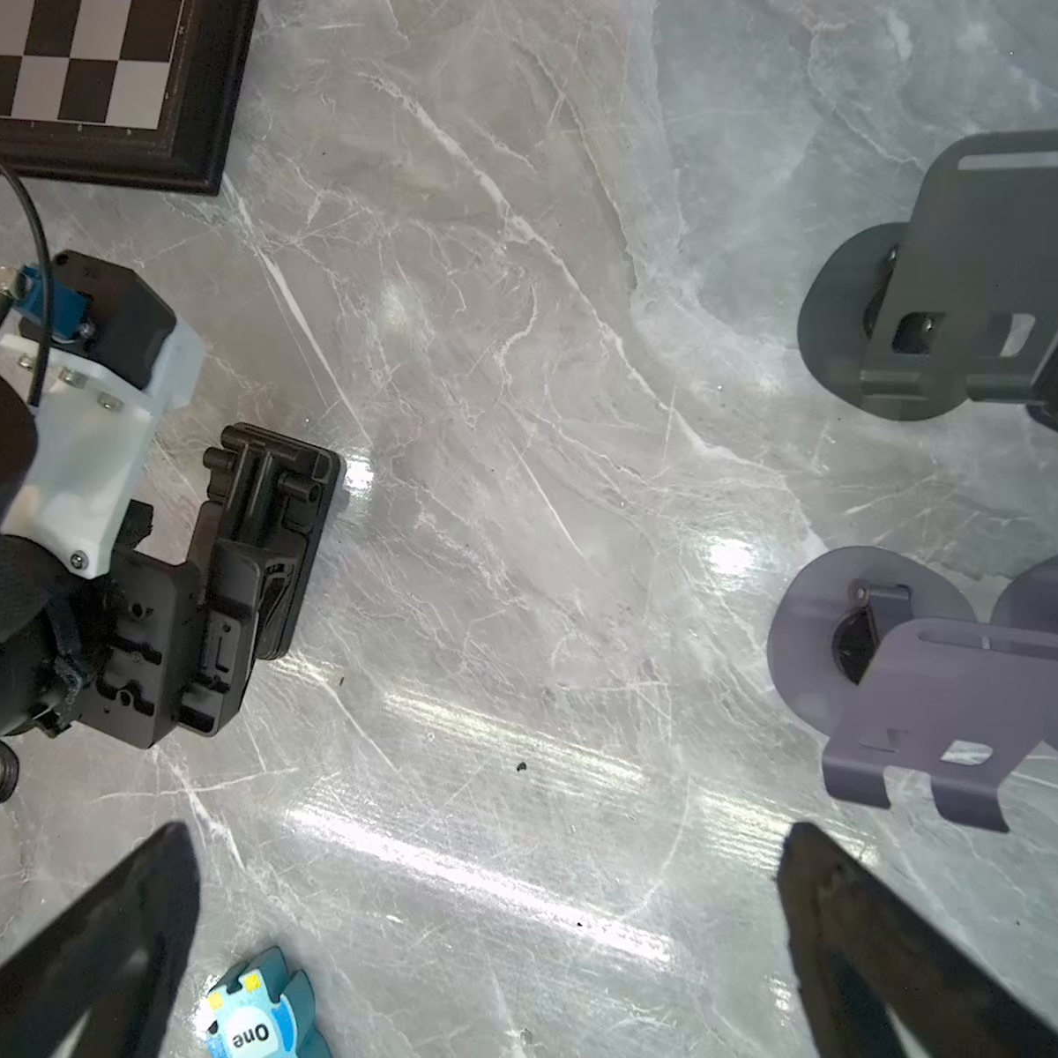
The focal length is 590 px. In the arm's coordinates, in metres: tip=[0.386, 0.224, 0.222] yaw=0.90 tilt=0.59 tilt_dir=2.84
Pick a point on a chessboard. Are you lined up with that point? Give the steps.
Chessboard: pixel (97, 90)
Where the gripper would land: (588, 663)
Error right in the picture ≈ -0.275 m
Error up in the picture ≈ 0.298 m
Picture right, in the arm's axes = (cos(yaw), sin(yaw)) = (cos(0.90), sin(0.90)) = (0.622, 0.783)
Picture up, in the arm's axes = (-sin(yaw), cos(yaw)) = (-0.783, 0.622)
Move = error right × picture right + error up × picture up = -0.275 × (0.622, 0.783) + 0.298 × (-0.783, 0.622) = (-0.404, -0.030) m
Target = tip + move = (0.386, 0.224) + (-0.404, -0.030) = (-0.018, 0.194) m
Distance to move = √((-0.404)² + (-0.030)²) = 0.405 m
Lined up (within 0.02 m)? 0.405 ≥ 0.02, so no
